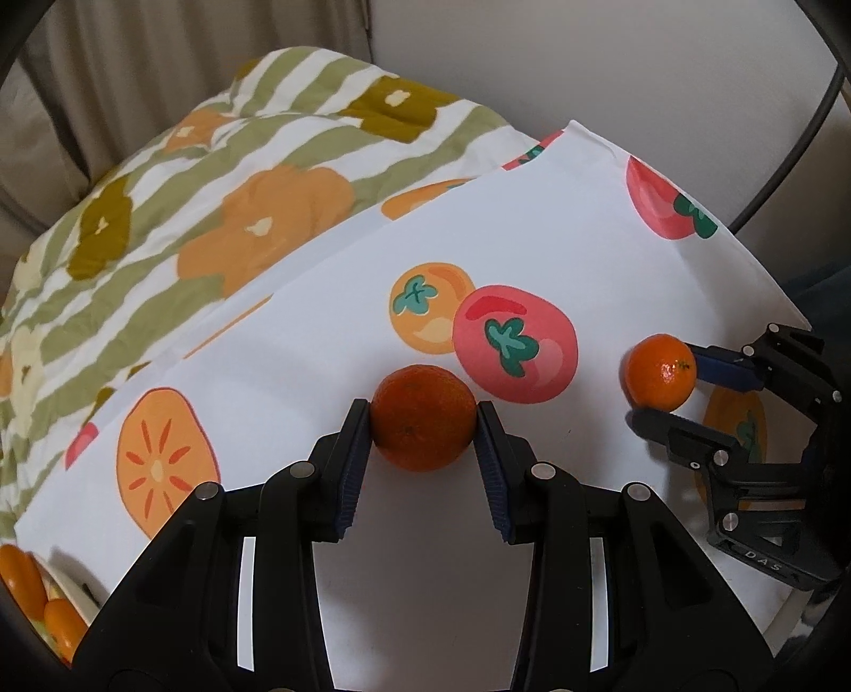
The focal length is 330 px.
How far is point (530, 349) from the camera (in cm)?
14.7
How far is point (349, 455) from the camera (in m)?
0.085
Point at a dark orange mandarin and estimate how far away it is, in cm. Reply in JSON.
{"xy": [420, 409], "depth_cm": 10.2}
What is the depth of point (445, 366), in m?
0.143
